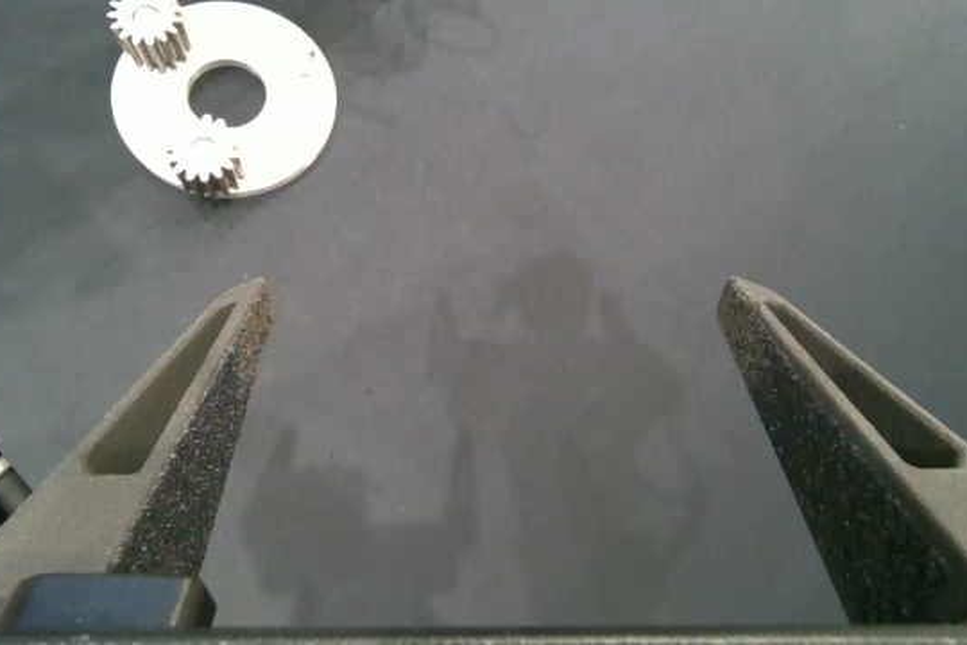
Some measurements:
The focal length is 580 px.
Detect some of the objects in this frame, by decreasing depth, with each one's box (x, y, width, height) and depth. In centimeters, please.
- white round plate: [111, 2, 226, 195], 36.2 cm
- small metal gear: [168, 115, 76, 84], 34.9 cm

